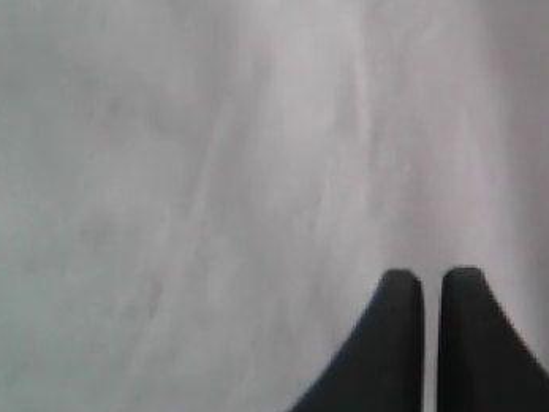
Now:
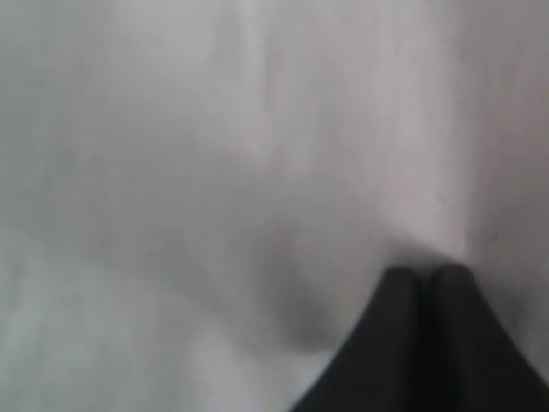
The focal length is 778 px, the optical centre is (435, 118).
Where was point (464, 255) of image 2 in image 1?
[516, 273]
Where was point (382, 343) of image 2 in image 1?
on the gripper
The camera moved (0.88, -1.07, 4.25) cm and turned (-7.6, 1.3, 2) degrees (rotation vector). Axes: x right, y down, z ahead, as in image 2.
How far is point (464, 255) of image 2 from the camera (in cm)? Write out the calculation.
Match in image 1: (516, 273)
Lens distortion: small
Without the rotation = (516, 273) rotated by (7.6, -1.3, -2) degrees = (500, 165)
Shift in y = 165 - 255 = -90 px
Pixels from centre = 165 - 118 = 47 px
Depth = (focal length * move down - pixels from centre * move ahead) / shift = (778 * (-1.07) - 47 * 4.25) / (-90) = (-832.46 - 199.75) / (-90) = -1032.21 / (-90) = 11.5 cm
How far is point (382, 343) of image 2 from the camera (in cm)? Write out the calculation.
Match in image 1: it moves with the camera, so can't triangulate
Depth ≈ 9.2 cm
